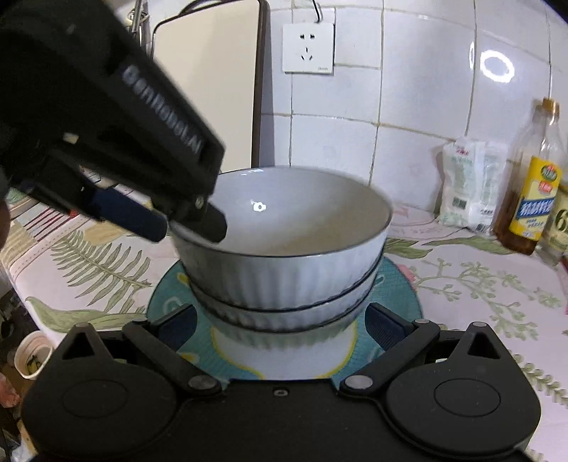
Prompt: Quick one: the teal patterned plate at pixel (x=167, y=295) nearer the lens than point (x=329, y=186)?
Response: No

Prompt: Measure the straight-line distance from the teal patterned plate at pixel (x=167, y=295) to point (x=167, y=305). [centimeters] No need to be exact. Reply in plain English.
Response: About 1 cm apart.

Prompt: Which has the larger distance to the camera, point (x=314, y=99) or point (x=262, y=133)? Reply in plain English.
Response: Point (x=262, y=133), I'd say.

Prompt: I'd like the distance from the camera to point (x=280, y=135). [centimeters] No need to be exact. Reply in plain English.
Response: Its depth is about 46 cm.

Prompt: What depth would a depth sensor at the camera report for point (x=445, y=237), in centimeters? No need to be exact. Reply in plain English.
Response: It's 34 cm away.

Prompt: what depth is point (x=140, y=297) at
[centimeters] No need to be exact. Reply in plain English.
Response: Maybe 25 cm.

Prompt: Is point (x=167, y=305) in excess of 40 cm from the lens?
Response: No

